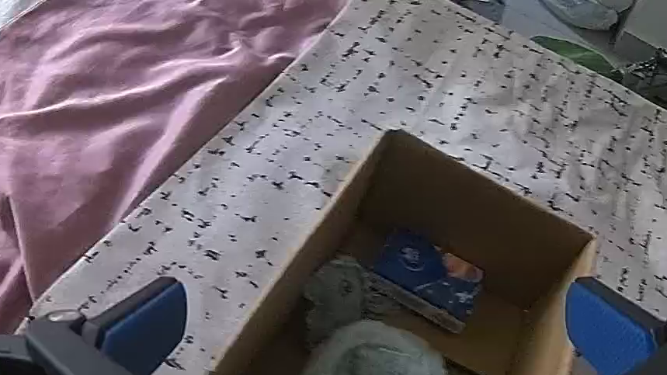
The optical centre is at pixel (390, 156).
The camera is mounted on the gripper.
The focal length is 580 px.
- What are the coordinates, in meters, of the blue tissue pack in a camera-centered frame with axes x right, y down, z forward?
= (0.039, 0.090, 0.359)
